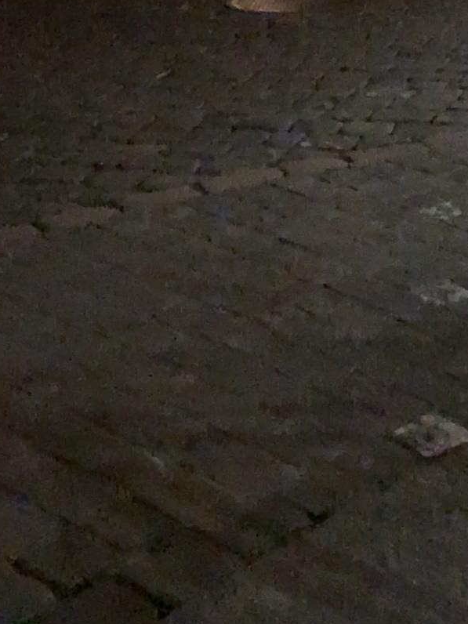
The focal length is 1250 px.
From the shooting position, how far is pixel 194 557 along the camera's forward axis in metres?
1.58

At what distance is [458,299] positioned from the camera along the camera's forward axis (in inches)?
90.6

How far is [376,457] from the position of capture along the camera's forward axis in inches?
70.5

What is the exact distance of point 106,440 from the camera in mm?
1880

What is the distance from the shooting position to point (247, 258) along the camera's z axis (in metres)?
2.59

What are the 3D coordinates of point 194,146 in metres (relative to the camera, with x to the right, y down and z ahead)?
(-0.11, -0.46, 3.46)

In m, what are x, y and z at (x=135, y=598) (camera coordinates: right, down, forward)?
(-0.11, 0.33, 1.51)

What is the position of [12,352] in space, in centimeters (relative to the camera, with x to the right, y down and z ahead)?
(-38, 7, 222)

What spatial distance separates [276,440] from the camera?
1.85 m

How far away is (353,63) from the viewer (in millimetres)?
4262

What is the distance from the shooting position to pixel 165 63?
4469mm

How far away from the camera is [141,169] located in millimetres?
3283
